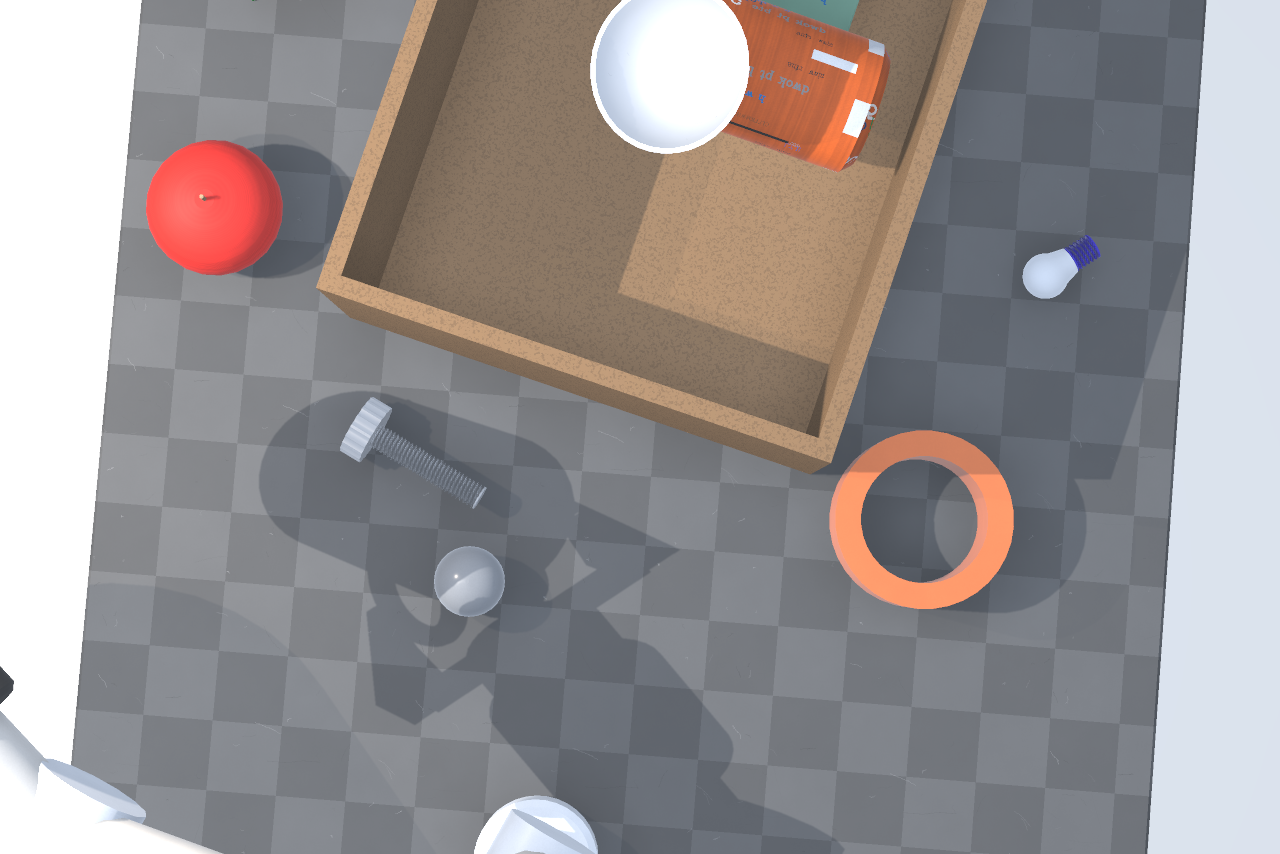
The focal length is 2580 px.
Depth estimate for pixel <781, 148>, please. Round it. About 1.5 meters.
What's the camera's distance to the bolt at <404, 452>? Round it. About 1.6 meters.
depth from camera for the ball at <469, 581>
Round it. About 1.5 meters.
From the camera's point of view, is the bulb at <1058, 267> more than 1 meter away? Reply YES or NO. YES.
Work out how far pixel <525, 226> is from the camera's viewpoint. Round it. About 1.6 meters.
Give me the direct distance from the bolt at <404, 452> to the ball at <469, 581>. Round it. About 0.1 meters.
